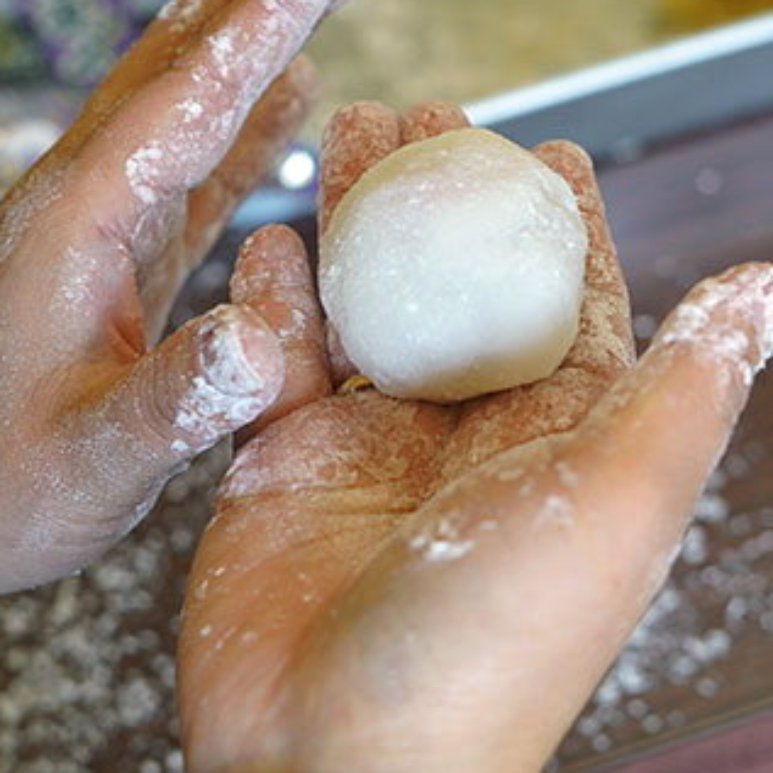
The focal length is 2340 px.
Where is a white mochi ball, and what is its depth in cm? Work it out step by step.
Location: (454, 269)
Edges: (364, 374), (542, 164)
Size in pixels = √((542 - 364)² + (374 - 164)²) = 275 px
Actual size ≈ 4.9 cm
Distance from the camera = focal length × actual size / size in pixels = 2340 × 4.9 / 275 = 41.7 cm
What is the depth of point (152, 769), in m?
0.478
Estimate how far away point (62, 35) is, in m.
0.580
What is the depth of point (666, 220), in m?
0.562
